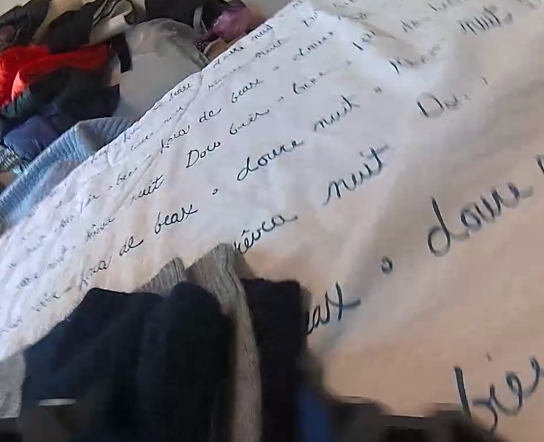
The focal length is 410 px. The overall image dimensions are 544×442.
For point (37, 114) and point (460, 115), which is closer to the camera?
point (460, 115)

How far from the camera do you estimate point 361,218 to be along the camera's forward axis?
183 millimetres

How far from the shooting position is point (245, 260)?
0.684ft

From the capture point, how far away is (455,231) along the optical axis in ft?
0.49

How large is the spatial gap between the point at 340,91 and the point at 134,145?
0.28 m

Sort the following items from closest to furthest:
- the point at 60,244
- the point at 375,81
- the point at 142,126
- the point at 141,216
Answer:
the point at 375,81
the point at 141,216
the point at 60,244
the point at 142,126

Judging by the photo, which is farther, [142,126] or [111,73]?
[111,73]

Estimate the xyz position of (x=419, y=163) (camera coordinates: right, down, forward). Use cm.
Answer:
(6.8, -2.8, 18.2)

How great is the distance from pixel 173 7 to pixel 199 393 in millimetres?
2047

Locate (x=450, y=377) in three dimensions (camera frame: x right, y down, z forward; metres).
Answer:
(0.057, 0.046, 0.115)

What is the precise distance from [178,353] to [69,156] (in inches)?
33.35

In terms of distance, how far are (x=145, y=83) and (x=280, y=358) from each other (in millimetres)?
1771

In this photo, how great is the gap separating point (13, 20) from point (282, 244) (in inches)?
76.89

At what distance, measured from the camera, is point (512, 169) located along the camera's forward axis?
0.496 feet

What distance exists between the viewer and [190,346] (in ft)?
0.42

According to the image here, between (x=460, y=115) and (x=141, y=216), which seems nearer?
(x=460, y=115)

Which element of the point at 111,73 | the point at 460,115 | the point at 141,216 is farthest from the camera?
the point at 111,73

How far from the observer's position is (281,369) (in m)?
0.13

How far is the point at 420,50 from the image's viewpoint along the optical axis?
0.811 feet

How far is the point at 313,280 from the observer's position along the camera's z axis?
0.572 ft

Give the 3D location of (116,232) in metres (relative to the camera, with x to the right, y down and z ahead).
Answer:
(-0.128, 0.008, 0.329)

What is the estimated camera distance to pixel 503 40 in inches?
8.13

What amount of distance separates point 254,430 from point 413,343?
6.0 centimetres
